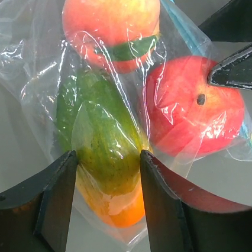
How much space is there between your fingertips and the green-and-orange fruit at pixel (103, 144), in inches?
0.3
